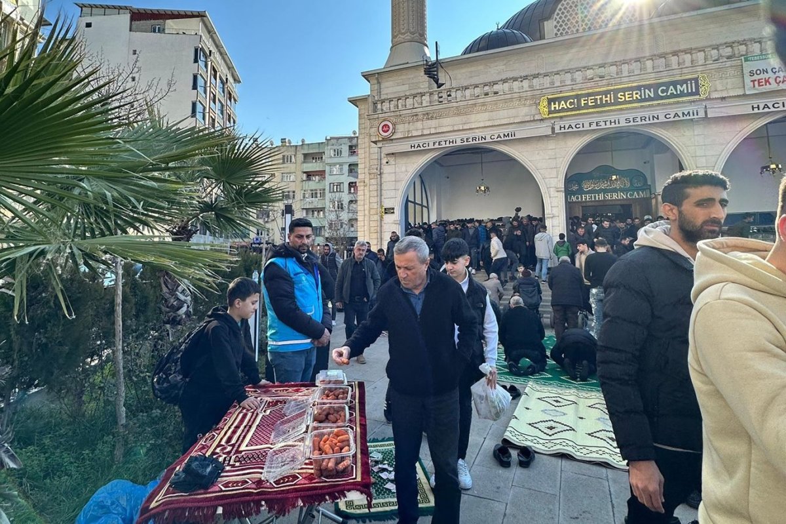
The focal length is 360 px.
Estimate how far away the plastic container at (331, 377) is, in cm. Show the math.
Opposite edges: (315, 379), (346, 378)
Physical size ≈ 22.4 cm
Size in the image = √((346 − 315)² + (379 − 378)²) = 31 px
Depth = focal length × physical size / size in the image = 360 × 22.4 / 31 = 260.1 cm
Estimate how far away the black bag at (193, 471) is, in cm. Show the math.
Opposite edges: (173, 473), (221, 473)
Physical size ≈ 21.9 cm
Size in the image = 221 − 173 = 48 px
Depth = focal length × physical size / size in the image = 360 × 21.9 / 48 = 164.2 cm
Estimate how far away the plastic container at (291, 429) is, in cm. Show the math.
Opposite edges: (270, 436), (308, 420)
Physical size ≈ 24.3 cm
Size in the image = √((308 − 270)² + (436 − 420)²) = 41 px
Depth = focal length × physical size / size in the image = 360 × 24.3 / 41 = 213.4 cm
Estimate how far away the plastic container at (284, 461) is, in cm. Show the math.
Opposite edges: (306, 434), (262, 479)
Physical size ≈ 31.8 cm
Size in the image = √((306 − 262)² + (479 − 434)²) = 63 px
Depth = focal length × physical size / size in the image = 360 × 31.8 / 63 = 181.7 cm
